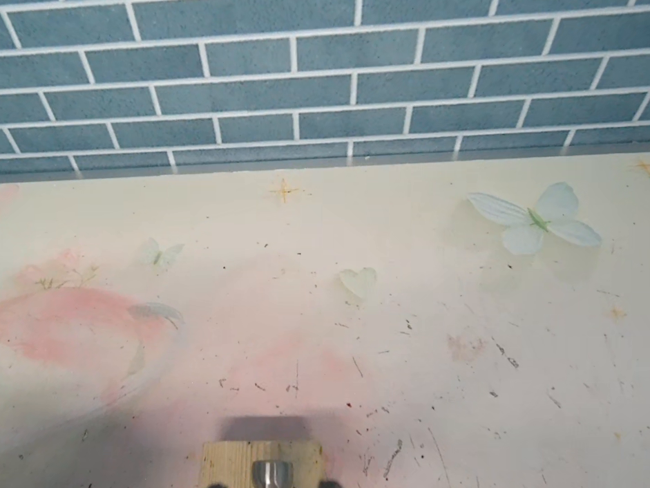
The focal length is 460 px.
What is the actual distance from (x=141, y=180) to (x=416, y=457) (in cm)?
38.8

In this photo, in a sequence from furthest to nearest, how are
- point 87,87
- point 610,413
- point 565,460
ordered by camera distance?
point 87,87 > point 610,413 > point 565,460

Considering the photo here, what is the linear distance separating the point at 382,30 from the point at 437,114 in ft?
0.396

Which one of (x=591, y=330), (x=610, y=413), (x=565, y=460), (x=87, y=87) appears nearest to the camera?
(x=565, y=460)

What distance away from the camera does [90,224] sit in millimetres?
472

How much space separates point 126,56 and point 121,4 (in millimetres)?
51

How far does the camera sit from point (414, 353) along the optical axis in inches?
15.54

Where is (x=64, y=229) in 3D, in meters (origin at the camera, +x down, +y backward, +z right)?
(-0.014, -0.467, -0.281)

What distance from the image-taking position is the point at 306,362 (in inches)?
15.11

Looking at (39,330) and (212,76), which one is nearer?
(39,330)

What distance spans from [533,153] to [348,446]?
0.386 meters

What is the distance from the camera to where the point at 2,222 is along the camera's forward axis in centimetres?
47.0

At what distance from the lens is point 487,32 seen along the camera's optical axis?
483 mm

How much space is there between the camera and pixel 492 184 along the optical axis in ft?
1.714

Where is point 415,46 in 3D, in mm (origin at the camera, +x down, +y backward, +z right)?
(-186, -485, 87)

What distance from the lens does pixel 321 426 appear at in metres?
0.353

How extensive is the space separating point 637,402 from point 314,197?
311 mm

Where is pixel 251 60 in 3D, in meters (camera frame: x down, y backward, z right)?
(-0.178, -0.476, -0.079)

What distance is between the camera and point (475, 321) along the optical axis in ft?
1.366

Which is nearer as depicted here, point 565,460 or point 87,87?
point 565,460

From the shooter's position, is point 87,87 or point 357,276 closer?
point 357,276

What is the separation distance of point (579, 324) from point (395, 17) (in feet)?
0.996

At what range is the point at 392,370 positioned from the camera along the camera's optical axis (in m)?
0.384
